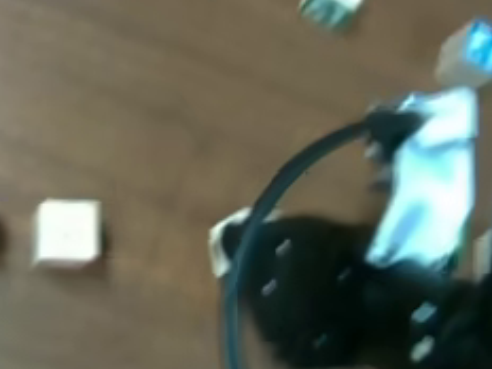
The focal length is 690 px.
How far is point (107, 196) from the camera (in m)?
0.40
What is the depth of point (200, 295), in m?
0.41
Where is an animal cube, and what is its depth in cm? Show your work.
Pixel: (473, 58)
Opposite edges: (472, 22), (472, 85)
Size in pixels = 85 - 22 = 63 px
True size ≈ 4.1 cm
Distance = focal length * true size / size in pixels = 690 * 4.1 / 63 = 44.9 cm
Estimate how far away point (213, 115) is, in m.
0.43
